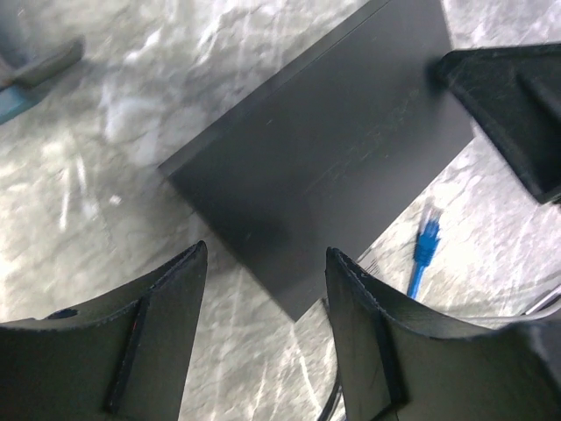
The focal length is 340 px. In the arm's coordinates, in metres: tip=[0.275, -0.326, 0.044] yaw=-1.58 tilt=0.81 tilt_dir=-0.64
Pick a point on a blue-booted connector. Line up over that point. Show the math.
Blue-booted connector: pixel (427, 237)
Where the gripper would land: (259, 249)
Error right in the picture ≈ 0.141 m
Error up in the picture ≈ -0.023 m (as if seen from straight overhead; perspective puts the point's pixel above the landing spot)
Picture right, in the arm's axes = (cos(yaw), sin(yaw)) = (cos(-1.58), sin(-1.58)) = (-0.009, -1.000)
Picture up, in the arm's axes = (-sin(yaw), cos(yaw)) = (1.000, -0.009)
Move = error right · picture right + error up · picture up = 0.141 · (-0.009, -1.000) + (-0.023) · (1.000, -0.009) = (-0.024, -0.141) m
Goal = tip + move = (0.275, -0.326) + (-0.024, -0.141) = (0.251, -0.467) m
Distance to move = √((-0.024)² + (-0.141)²) = 0.143 m
Lined up to begin with (within 0.02 m)? 0.143 ≥ 0.02, so no
